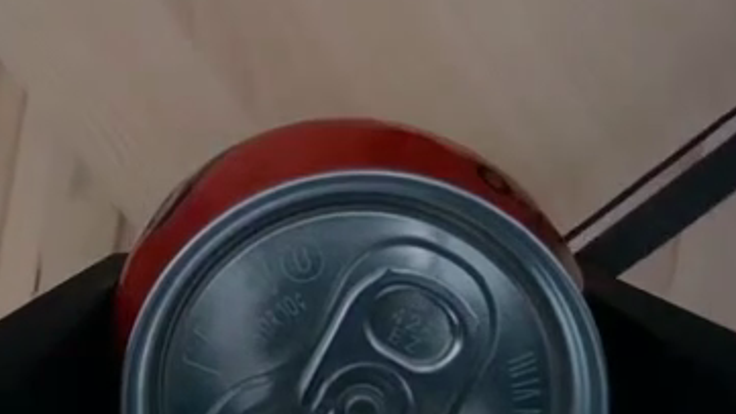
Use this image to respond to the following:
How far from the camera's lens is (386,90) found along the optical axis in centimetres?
18.6

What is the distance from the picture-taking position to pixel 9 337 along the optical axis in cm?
7.0

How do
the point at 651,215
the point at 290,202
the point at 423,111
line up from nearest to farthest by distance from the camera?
the point at 290,202, the point at 651,215, the point at 423,111

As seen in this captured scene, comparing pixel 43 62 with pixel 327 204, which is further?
pixel 43 62

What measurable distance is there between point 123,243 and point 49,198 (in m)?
0.046

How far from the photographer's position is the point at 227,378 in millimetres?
72

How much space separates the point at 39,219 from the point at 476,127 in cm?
24.6

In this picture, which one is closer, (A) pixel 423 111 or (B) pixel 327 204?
(B) pixel 327 204

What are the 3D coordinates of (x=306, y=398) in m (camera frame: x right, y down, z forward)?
(-0.007, 0.021, 0.073)

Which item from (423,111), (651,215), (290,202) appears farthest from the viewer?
(423,111)

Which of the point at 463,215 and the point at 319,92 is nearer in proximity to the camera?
the point at 463,215

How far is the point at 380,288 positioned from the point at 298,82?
0.121 m

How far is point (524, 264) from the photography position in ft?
0.240

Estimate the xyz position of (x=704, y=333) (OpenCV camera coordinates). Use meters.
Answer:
(0.039, 0.015, 0.083)

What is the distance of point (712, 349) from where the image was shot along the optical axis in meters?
0.079

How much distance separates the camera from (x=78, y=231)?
330 mm

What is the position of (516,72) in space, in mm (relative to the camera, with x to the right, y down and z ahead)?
(41, -38, 190)

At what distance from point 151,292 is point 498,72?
14.1 cm

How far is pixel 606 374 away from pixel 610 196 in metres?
0.123

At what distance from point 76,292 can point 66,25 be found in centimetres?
11.9

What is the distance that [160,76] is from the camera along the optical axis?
0.587 ft

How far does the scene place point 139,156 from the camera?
18.0cm

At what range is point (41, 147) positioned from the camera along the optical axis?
32.4cm
